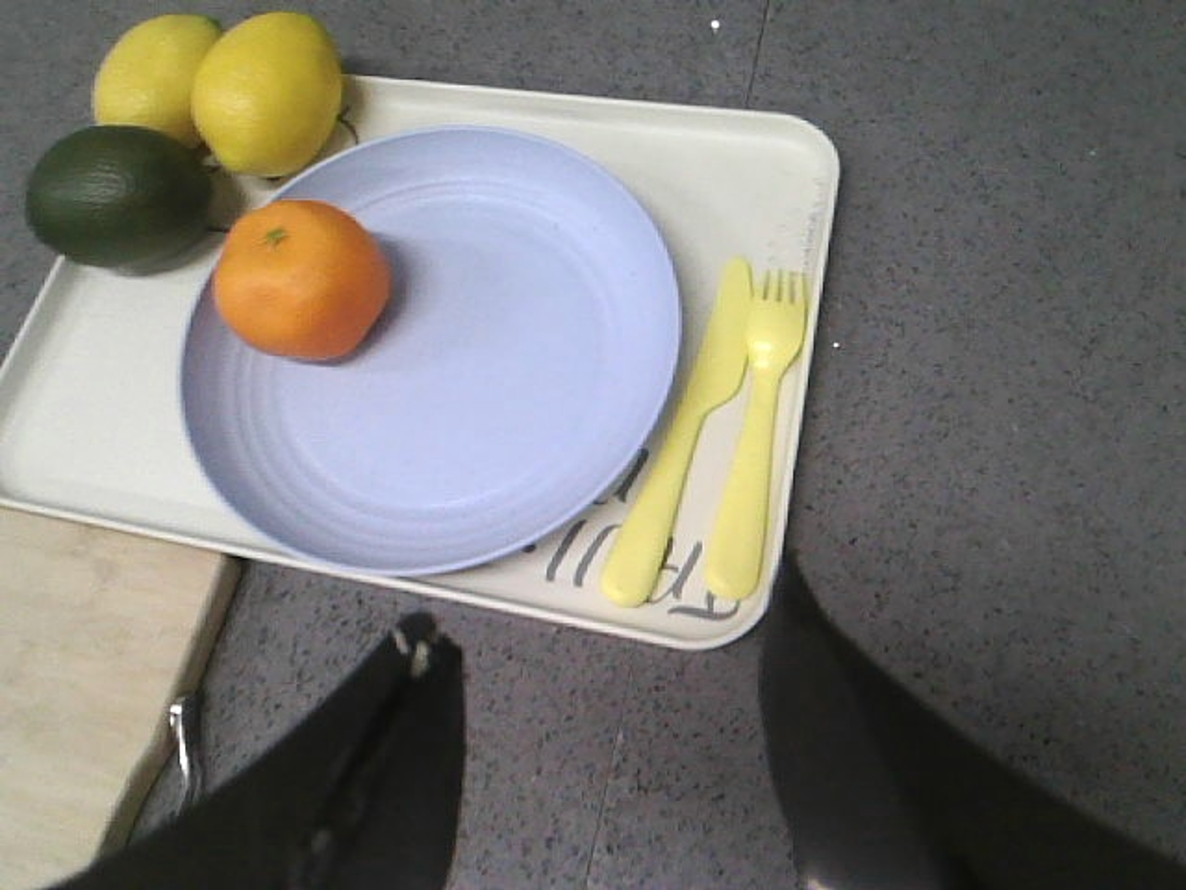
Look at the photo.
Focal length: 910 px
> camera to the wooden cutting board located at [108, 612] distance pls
It's 15.1 inches away.
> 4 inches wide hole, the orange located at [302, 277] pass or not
yes
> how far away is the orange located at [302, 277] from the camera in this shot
Approximately 15.0 inches.
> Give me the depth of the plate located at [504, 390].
The depth is 16.4 inches.
